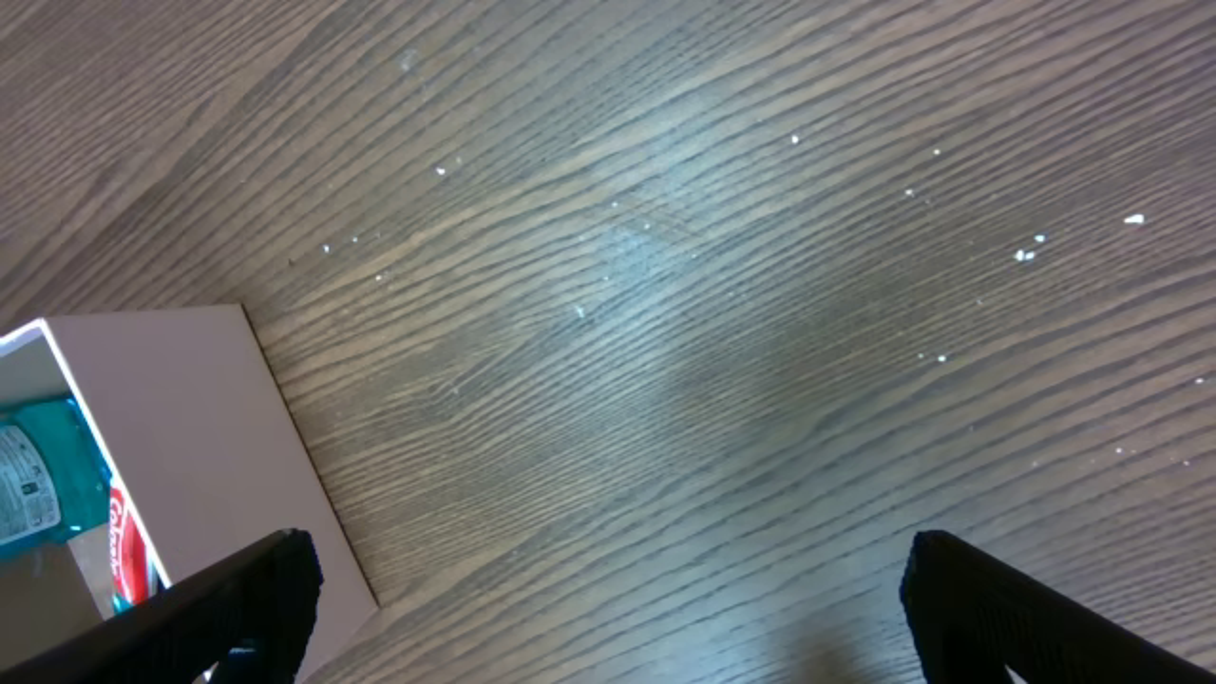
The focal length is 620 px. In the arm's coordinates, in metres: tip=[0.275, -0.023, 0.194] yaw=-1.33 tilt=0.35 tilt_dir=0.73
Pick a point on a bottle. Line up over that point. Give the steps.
Bottle: at (52, 466)
Where the gripper would land: (677, 363)
Gap right in the image ≈ -0.328 m
Gap up in the image ≈ -0.062 m
Image right, in the arm's axes = (cos(yaw), sin(yaw)) = (cos(-1.33), sin(-1.33)) = (0.238, -0.971)
Image up, in the arm's axes = (-sin(yaw), cos(yaw)) = (0.971, 0.238)
Move = gap right * image right + gap up * image up = -0.328 * (0.238, -0.971) + (-0.062) * (0.971, 0.238) = (-0.138, 0.304) m
New position = tip + move = (0.275, -0.023) + (-0.138, 0.304) = (0.137, 0.281) m
Length of the move = sqrt((-0.138)^2 + 0.304^2) = 0.334 m
Lined up to begin with (within 0.02 m)? 0.334 >= 0.02, so no
